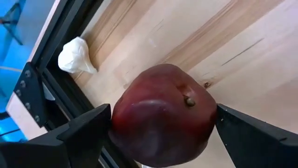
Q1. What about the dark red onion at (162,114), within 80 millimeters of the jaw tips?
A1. Yes

